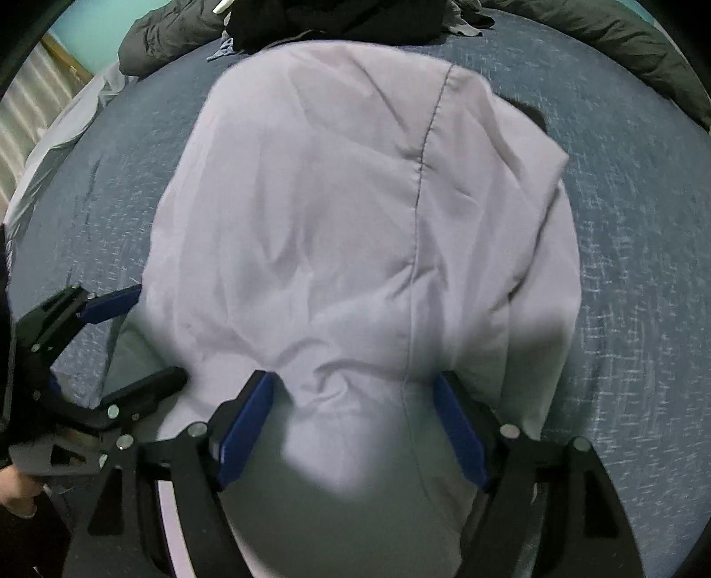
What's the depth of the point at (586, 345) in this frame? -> 4.1 in
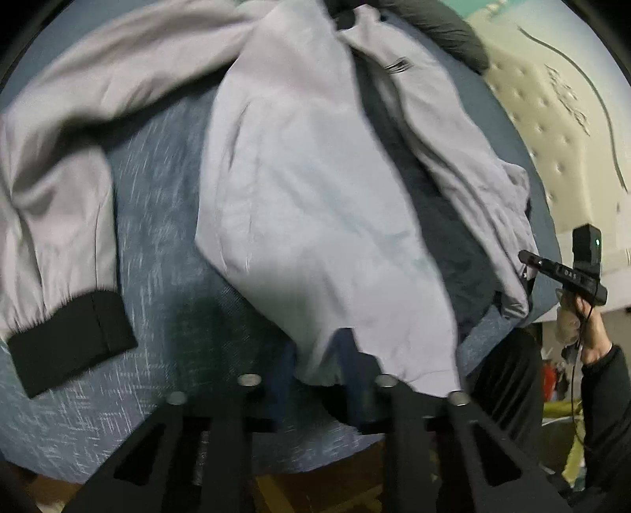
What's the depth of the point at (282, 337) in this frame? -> 5.9 in
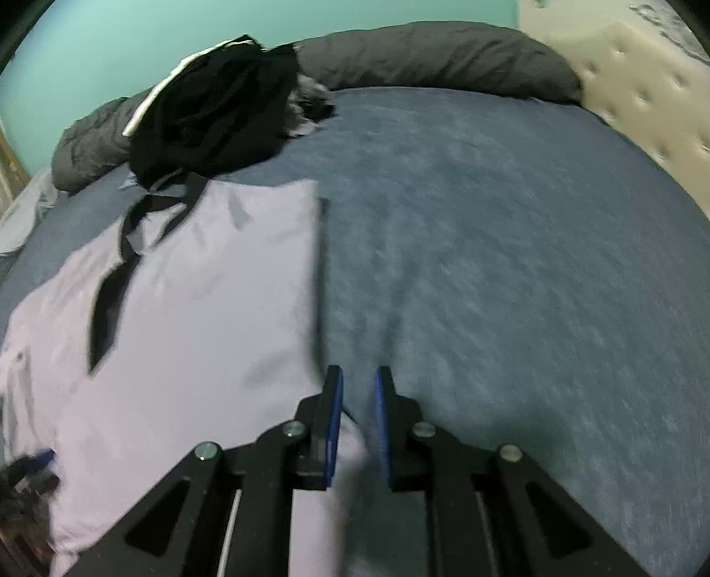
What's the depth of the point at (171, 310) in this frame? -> 8.2 in
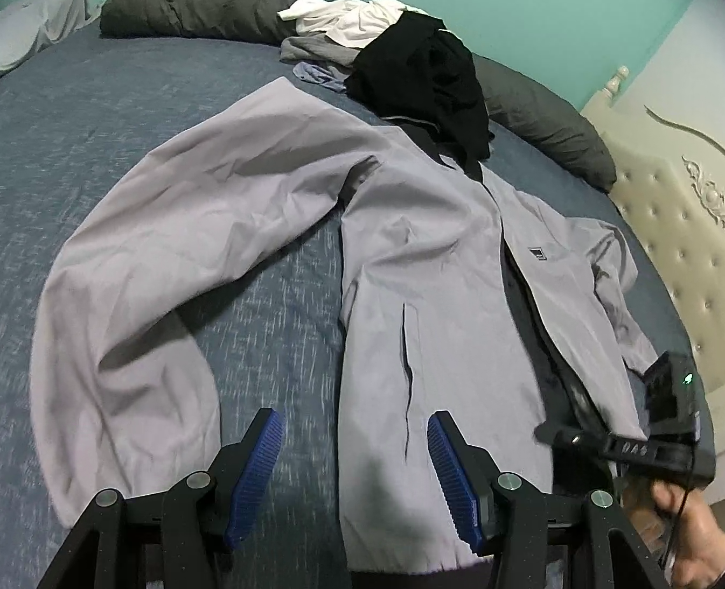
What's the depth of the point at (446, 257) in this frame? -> 13.9 in
